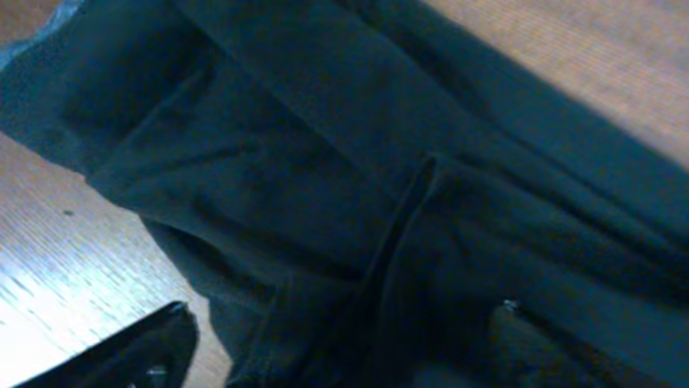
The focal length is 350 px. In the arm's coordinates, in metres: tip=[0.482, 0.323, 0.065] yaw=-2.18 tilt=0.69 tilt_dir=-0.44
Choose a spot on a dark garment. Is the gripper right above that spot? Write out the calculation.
Dark garment: pixel (371, 186)
Where the gripper would land: (357, 308)
Error right in the image ≈ 0.007 m
Error up in the image ≈ 0.051 m
Image right, in the arm's axes = (cos(yaw), sin(yaw)) = (cos(-2.18), sin(-2.18)) = (-0.572, -0.820)
Image up, in the arm's axes = (-sin(yaw), cos(yaw)) = (0.820, -0.572)
Move = error right × image right + error up × image up = 0.007 × (-0.572, -0.820) + 0.051 × (0.820, -0.572) = (0.038, -0.035) m
Goal = tip + move = (0.482, 0.323) + (0.038, -0.035) = (0.520, 0.288) m
Length of the move = √(0.038² + (-0.035)²) = 0.052 m
Lined up (within 0.02 m)? 0.052 ≥ 0.02, so no
